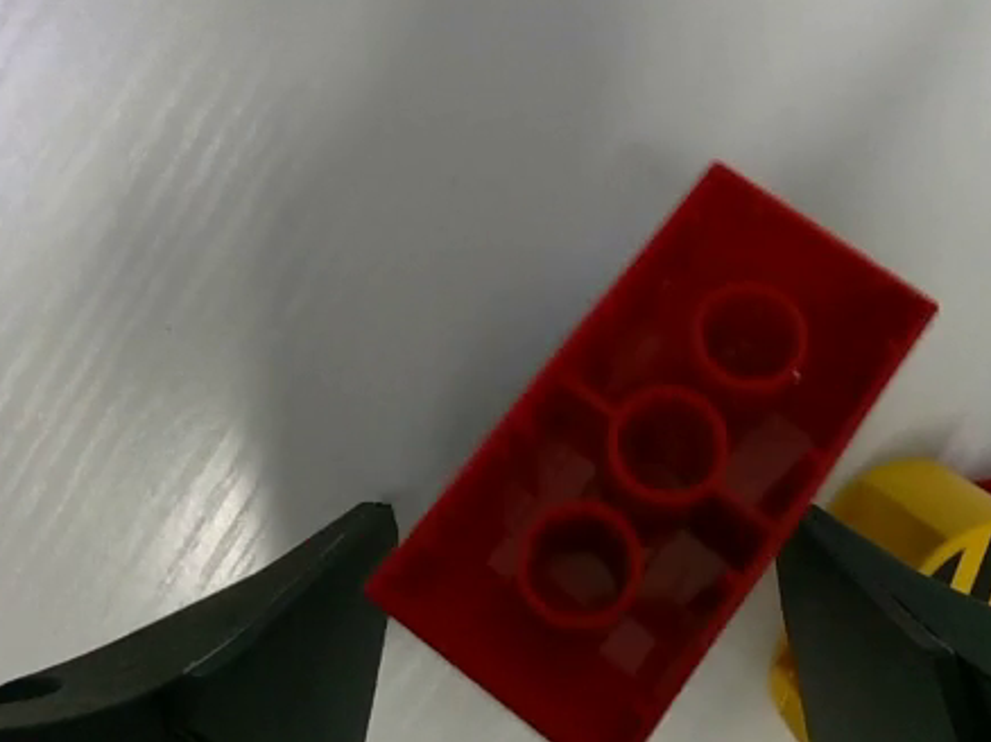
what length is the red lego at (609, 528)
Answer in cm. No need to be exact.
6

the red lego at (609, 528) how wide
Answer in cm. No need to be exact.
3

Estimate how far from the lens the red lego at (609, 528) is. Answer in cm. No need to be exact.
10

